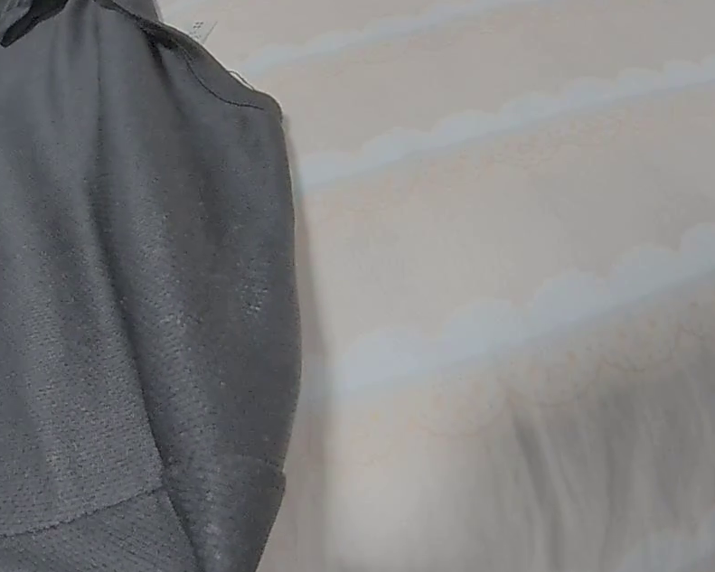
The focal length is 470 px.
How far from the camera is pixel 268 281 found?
0.436 feet

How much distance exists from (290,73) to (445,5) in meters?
0.088

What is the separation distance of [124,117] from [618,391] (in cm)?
18.7

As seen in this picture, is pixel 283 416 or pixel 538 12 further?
pixel 538 12

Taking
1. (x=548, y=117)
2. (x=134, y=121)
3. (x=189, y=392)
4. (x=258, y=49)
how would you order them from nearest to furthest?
1. (x=189, y=392)
2. (x=134, y=121)
3. (x=548, y=117)
4. (x=258, y=49)

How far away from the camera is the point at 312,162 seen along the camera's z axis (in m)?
0.171

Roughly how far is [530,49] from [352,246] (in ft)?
0.431

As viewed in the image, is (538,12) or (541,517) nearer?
(541,517)

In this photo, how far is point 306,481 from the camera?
115mm

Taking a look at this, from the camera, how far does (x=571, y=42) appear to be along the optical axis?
0.204 meters

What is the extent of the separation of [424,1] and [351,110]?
9.1 cm

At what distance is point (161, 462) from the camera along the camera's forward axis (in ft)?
0.335

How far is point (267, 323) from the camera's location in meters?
0.126

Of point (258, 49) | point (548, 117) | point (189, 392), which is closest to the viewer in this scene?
point (189, 392)

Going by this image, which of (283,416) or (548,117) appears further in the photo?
(548,117)

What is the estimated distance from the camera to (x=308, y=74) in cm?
19.8

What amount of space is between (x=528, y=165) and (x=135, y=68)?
0.159 meters

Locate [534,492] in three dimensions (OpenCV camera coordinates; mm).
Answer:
(47, 50, 114)

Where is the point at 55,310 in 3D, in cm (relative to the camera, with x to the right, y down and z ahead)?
(-9.4, 0.6, 12.6)

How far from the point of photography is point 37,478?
0.332 feet

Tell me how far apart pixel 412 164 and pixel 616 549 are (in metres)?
0.131

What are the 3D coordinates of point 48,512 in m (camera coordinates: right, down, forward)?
(-0.079, 0.061, 0.096)

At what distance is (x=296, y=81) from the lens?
19.6 cm
